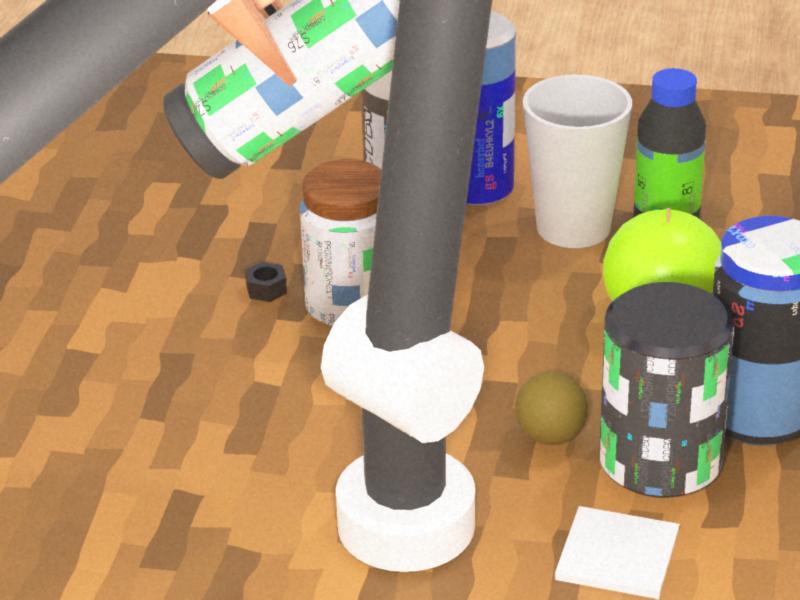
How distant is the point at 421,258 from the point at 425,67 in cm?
10.7

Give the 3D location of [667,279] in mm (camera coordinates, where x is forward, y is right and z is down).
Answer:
(1376, 169, -13)

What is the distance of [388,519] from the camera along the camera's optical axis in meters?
1.222

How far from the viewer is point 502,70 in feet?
4.884

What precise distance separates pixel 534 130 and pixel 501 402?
20.3cm

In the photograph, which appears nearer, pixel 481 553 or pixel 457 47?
pixel 457 47

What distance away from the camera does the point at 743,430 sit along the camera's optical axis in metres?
1.313

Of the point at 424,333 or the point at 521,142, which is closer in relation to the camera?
the point at 424,333

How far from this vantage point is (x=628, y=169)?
1.587m

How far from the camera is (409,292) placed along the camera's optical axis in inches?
45.32

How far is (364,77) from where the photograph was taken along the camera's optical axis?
119.8cm

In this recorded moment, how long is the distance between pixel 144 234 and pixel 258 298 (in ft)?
0.390

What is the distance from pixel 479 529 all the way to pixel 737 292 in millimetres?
204

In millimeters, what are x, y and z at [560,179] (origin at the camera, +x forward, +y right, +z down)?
(1468, 109, -81)

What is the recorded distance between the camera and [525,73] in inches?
138.08

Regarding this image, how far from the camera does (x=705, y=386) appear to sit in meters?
1.239

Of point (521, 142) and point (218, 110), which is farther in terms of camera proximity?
point (521, 142)
